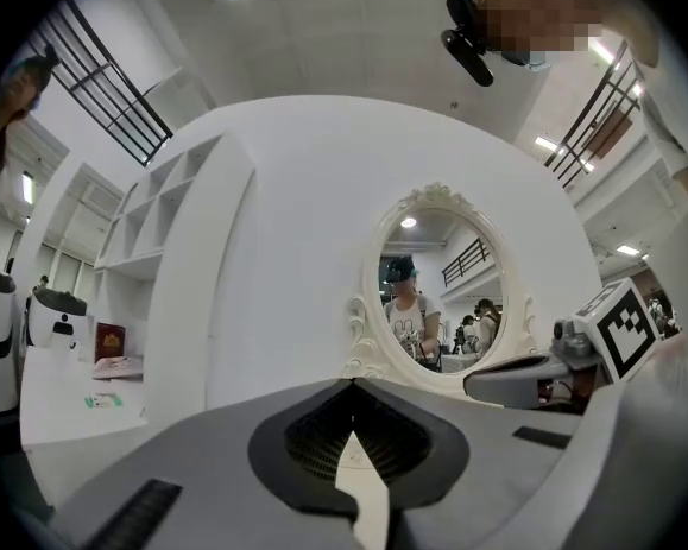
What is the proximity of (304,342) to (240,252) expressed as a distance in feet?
1.484

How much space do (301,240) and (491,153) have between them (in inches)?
46.38

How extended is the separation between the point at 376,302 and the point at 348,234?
0.910ft

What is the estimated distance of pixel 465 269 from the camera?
0.593 metres

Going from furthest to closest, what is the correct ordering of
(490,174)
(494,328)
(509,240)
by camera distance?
(490,174)
(509,240)
(494,328)

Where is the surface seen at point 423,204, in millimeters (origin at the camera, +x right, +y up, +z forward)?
(292, 264, 610)

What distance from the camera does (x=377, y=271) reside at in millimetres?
534

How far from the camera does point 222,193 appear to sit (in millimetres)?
652

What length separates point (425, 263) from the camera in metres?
0.617

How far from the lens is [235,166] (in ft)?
2.330

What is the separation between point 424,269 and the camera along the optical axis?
611 millimetres

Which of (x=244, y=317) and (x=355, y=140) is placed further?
(x=355, y=140)

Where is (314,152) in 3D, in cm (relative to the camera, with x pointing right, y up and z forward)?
(-16.0, 64.9, 85.0)

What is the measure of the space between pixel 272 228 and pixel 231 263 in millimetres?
221

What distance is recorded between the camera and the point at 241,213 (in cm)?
75.6

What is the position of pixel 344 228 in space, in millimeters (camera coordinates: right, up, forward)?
(-1, 172, 656)

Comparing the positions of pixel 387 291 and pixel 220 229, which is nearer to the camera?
pixel 387 291

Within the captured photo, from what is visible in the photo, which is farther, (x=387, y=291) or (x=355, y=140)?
(x=355, y=140)

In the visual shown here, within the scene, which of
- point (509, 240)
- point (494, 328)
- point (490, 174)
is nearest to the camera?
point (494, 328)

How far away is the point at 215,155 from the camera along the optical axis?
1.893ft

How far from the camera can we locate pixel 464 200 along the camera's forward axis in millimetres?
578

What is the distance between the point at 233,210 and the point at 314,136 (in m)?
0.647

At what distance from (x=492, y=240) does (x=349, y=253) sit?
539 mm
